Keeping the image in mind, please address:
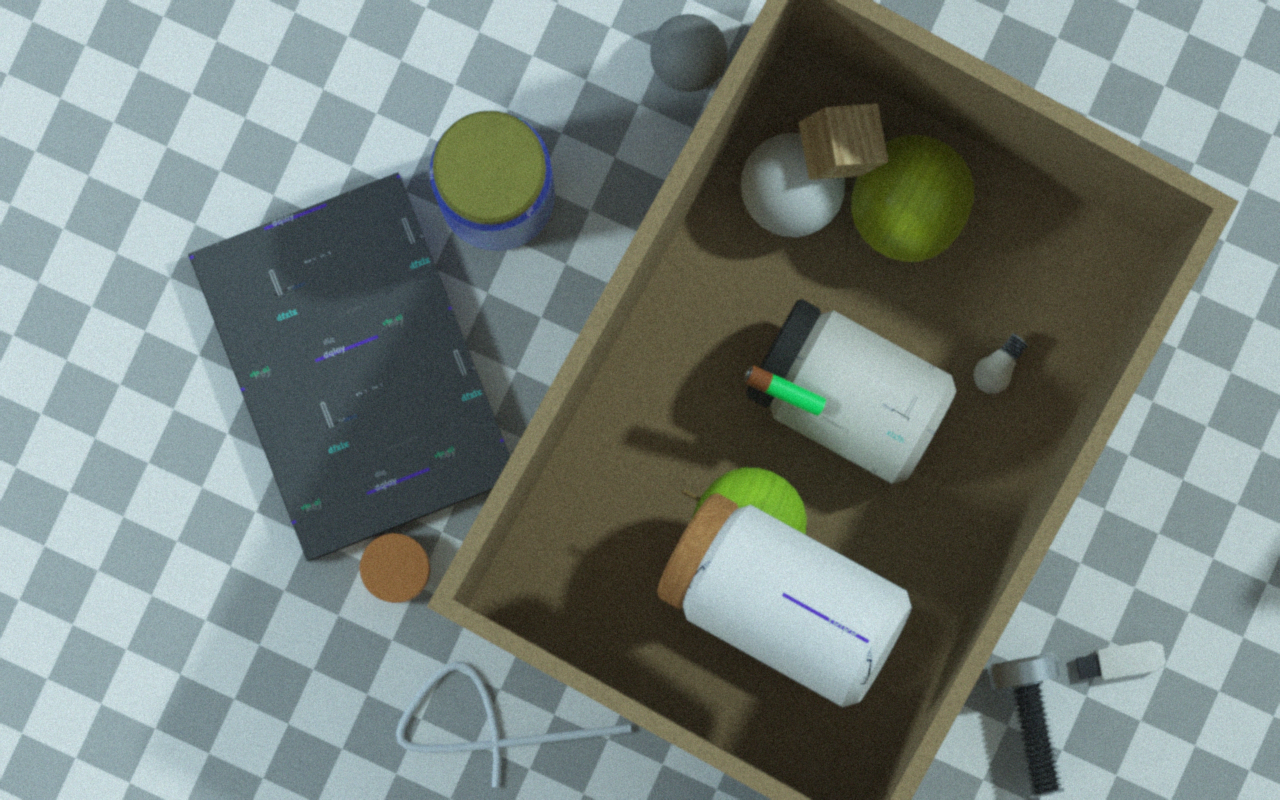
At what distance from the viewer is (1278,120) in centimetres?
207.9

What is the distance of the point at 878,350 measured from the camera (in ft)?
6.592

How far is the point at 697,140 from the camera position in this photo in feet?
6.256

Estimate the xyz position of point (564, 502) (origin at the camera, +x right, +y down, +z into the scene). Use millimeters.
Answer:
(-41, 56, 2060)

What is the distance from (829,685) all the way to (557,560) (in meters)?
0.222

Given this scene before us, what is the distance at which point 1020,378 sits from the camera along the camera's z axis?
2.065 meters

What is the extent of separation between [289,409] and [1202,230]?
1.666ft

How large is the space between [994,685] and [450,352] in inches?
13.67

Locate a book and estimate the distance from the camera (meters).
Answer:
(352, 366), 2.053 meters

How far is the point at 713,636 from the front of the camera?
2054mm

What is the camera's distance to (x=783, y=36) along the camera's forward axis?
2.054 meters

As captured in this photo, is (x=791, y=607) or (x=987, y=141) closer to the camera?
(x=791, y=607)

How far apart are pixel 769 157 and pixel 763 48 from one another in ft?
0.336

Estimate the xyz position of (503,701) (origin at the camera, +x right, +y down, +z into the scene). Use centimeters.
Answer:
(-7.5, 16.5, 205.5)

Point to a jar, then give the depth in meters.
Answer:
(493, 180), 1.959 meters

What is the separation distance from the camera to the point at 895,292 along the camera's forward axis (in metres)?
2.069

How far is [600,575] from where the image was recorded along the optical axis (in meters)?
2.057
